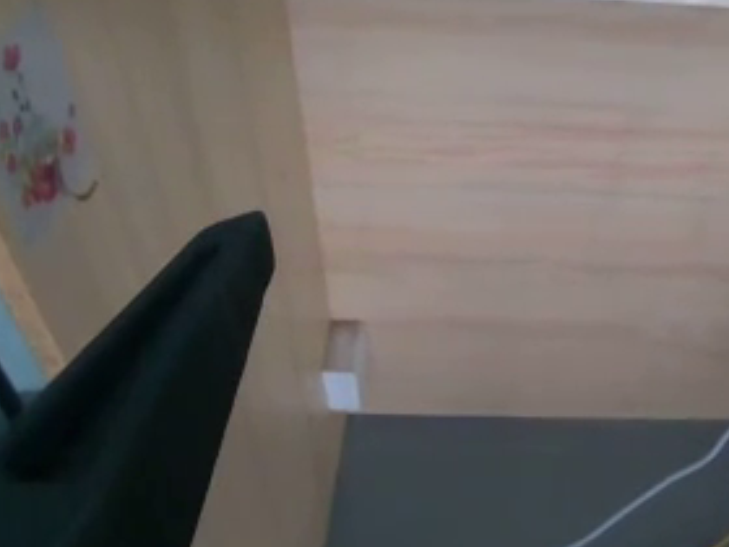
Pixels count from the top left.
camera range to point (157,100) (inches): 21.1
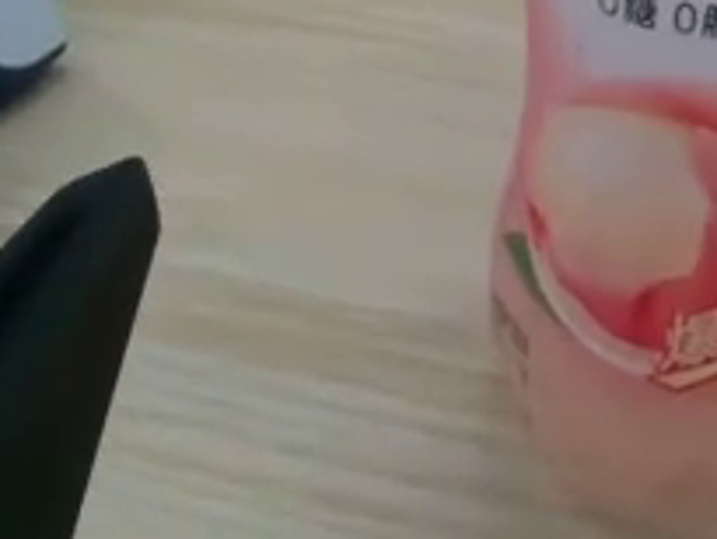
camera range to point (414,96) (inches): 12.4
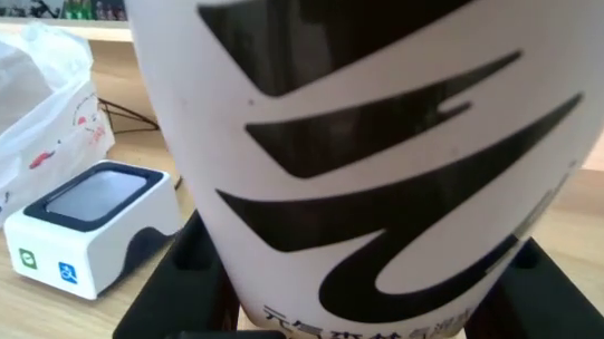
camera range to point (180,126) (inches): 2.1
